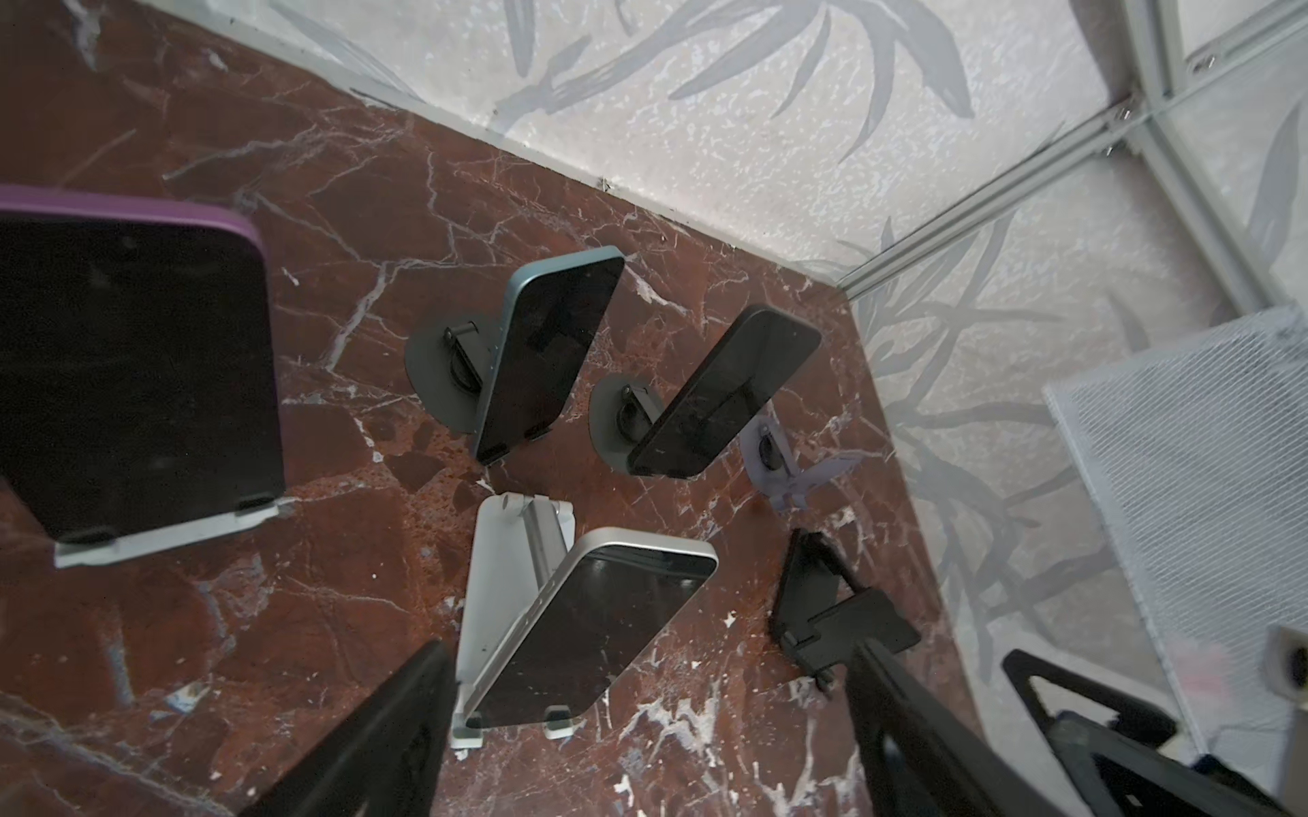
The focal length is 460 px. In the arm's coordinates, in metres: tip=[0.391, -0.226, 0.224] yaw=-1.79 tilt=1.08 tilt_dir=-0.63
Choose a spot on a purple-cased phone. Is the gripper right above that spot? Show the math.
Purple-cased phone: pixel (135, 368)
Spot straight below the gripper: (409, 670)
Offset right in the image ≈ -0.118 m
Offset up in the image ≈ 0.078 m
Image right, in the arm's axes = (cos(yaw), sin(yaw)) = (cos(-1.79), sin(-1.79)) = (-0.217, -0.976)
Image up, in the arm's axes = (-sin(yaw), cos(yaw)) = (0.976, -0.217)
Move = offset right × image right + offset up × image up = -0.118 × (-0.217, -0.976) + 0.078 × (0.976, -0.217) = (0.102, 0.098) m
Target = tip + move = (0.391, -0.226) + (0.102, 0.098) = (0.493, -0.128) m
Distance to move = √(0.102² + 0.098²) = 0.141 m
Lined up (within 0.02 m)? 0.141 ≥ 0.02, so no
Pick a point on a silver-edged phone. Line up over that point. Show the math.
Silver-edged phone: pixel (601, 621)
Spot straight below the gripper: (409, 670)
Offset right in the image ≈ 0.053 m
Offset up in the image ≈ 0.018 m
Image right, in the arm's axes = (cos(yaw), sin(yaw)) = (cos(-1.79), sin(-1.79)) = (-0.217, -0.976)
Image up, in the arm's axes = (-sin(yaw), cos(yaw)) = (0.976, -0.217)
Move = offset right × image right + offset up × image up = 0.053 × (-0.217, -0.976) + 0.018 × (0.976, -0.217) = (0.006, -0.056) m
Target = tip + move = (0.391, -0.226) + (0.006, -0.056) = (0.397, -0.282) m
Distance to move = √(0.006² + (-0.056)²) = 0.056 m
Lined up before the move (within 0.02 m)? 0.056 ≥ 0.02, so no
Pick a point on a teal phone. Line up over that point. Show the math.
Teal phone: pixel (549, 355)
Spot straight below the gripper: (409, 670)
Offset right in the image ≈ 0.021 m
Offset up in the image ≈ 0.146 m
Image right, in the arm's axes = (cos(yaw), sin(yaw)) = (cos(-1.79), sin(-1.79)) = (-0.217, -0.976)
Image up, in the arm's axes = (-sin(yaw), cos(yaw)) = (0.976, -0.217)
Move = offset right × image right + offset up × image up = 0.021 × (-0.217, -0.976) + 0.146 × (0.976, -0.217) = (0.138, -0.052) m
Target = tip + move = (0.391, -0.226) + (0.138, -0.052) = (0.529, -0.278) m
Distance to move = √(0.138² + (-0.052)²) = 0.147 m
Lined up before the move (within 0.02 m)? 0.147 ≥ 0.02, so no
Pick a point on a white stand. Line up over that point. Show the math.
White stand: pixel (506, 566)
Spot straight below the gripper: (409, 670)
Offset right in the image ≈ 0.041 m
Offset up in the image ≈ 0.052 m
Image right, in the arm's axes = (cos(yaw), sin(yaw)) = (cos(-1.79), sin(-1.79)) = (-0.217, -0.976)
Image up, in the arm's axes = (-sin(yaw), cos(yaw)) = (0.976, -0.217)
Move = offset right × image right + offset up × image up = 0.041 × (-0.217, -0.976) + 0.052 × (0.976, -0.217) = (0.042, -0.051) m
Target = tip + move = (0.391, -0.226) + (0.042, -0.051) = (0.433, -0.277) m
Distance to move = √(0.042² + (-0.051)²) = 0.066 m
Lined up before the move (within 0.02 m)? 0.066 ≥ 0.02, so no
